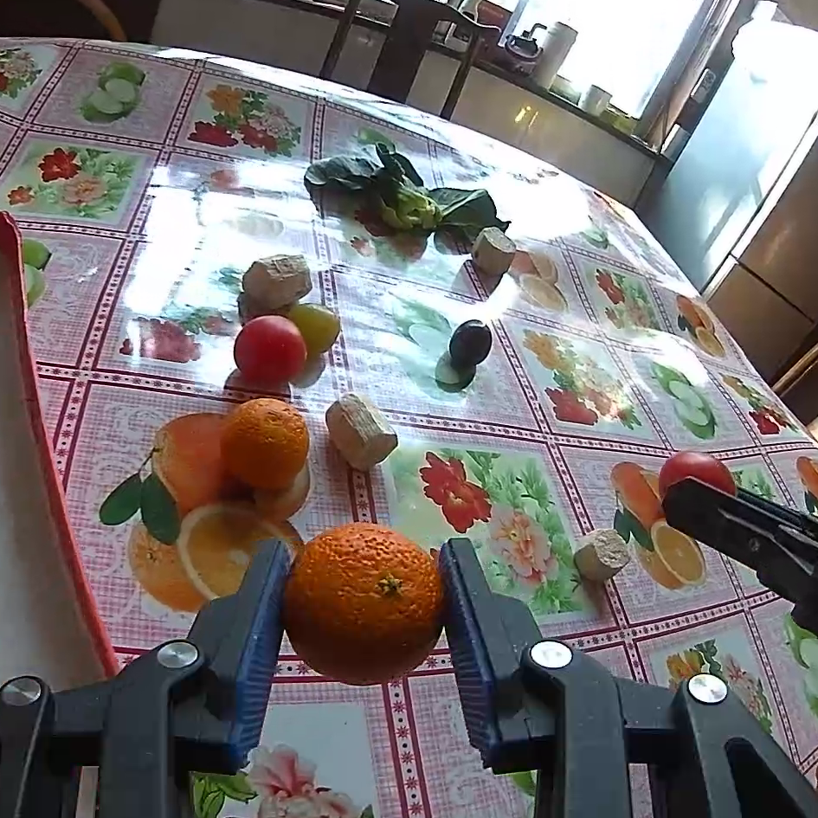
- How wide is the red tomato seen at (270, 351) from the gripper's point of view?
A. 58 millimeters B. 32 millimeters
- B.
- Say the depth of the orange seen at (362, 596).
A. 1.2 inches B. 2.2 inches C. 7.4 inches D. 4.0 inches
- D.
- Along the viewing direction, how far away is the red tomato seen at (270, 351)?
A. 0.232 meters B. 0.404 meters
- A.
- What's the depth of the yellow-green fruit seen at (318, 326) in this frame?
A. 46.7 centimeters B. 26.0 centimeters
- B.
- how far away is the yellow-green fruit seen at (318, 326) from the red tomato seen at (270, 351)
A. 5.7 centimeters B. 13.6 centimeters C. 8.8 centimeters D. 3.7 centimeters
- D.
